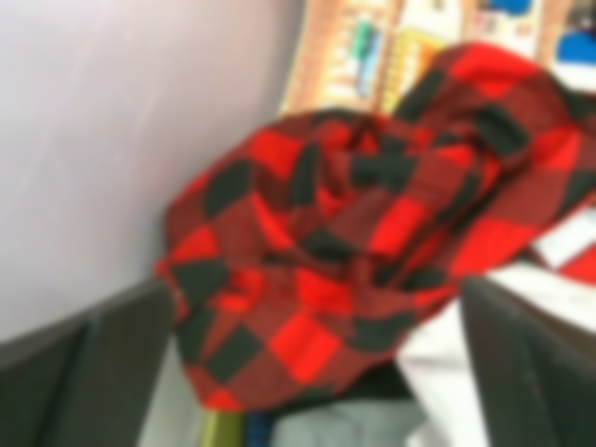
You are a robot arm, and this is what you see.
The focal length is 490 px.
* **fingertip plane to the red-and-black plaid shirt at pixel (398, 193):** 111 mm
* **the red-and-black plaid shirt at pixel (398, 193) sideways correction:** 41 mm to the right
